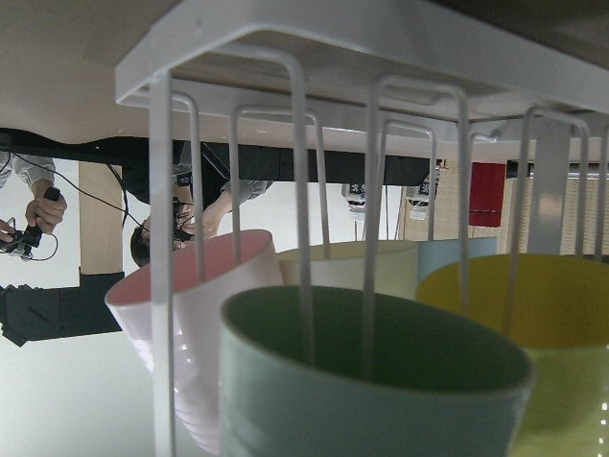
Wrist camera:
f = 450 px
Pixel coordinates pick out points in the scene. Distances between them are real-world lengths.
spatial distance the spot at <210, 17> to the spot at <328, 412> ... 8.4 centimetres.
the spot at <8, 39> distance from lens ... 14.8 centimetres.
nearer to lens (the spot at <196, 156> / the spot at <328, 412>) ... The spot at <328, 412>.
camera-to-spot at <370, 252> distance ... 13.4 centimetres.
the spot at <210, 17> distance from lens ... 9.5 centimetres.
